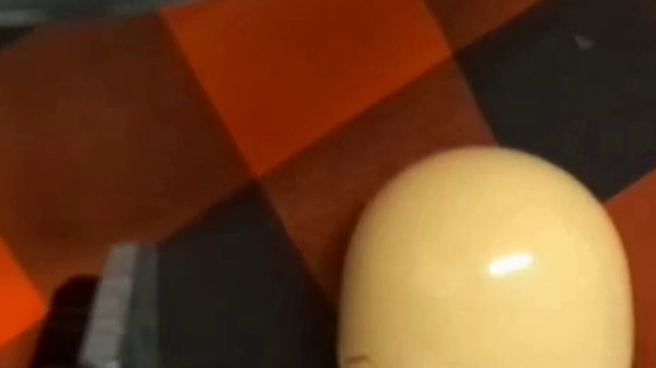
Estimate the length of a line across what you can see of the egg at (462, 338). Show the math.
Actual span ≈ 4.3 cm
Edges: (337, 338), (634, 338)
Span in the image = 634 − 337 = 297 px
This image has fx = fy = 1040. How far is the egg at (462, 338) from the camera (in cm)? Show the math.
Depth = focal length × actual span ÷ span in the image = 1040 × 4.3 ÷ 297 = 15.1 cm
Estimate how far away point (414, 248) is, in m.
0.147
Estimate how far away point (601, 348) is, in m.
0.148
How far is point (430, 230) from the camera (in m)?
0.147
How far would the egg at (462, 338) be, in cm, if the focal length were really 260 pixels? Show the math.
Depth = focal length × actual span ÷ span in the image = 260 × 4.3 ÷ 297 = 3.8 cm
